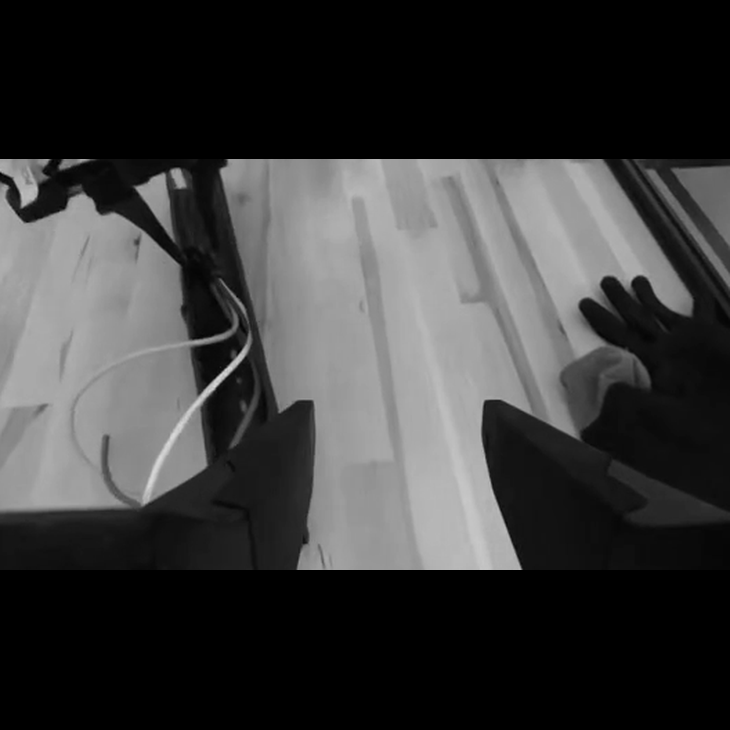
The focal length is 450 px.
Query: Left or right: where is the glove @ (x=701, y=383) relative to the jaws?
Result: The glove @ (x=701, y=383)? right.
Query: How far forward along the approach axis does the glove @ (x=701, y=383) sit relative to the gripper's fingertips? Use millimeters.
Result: The glove @ (x=701, y=383): 226 mm.
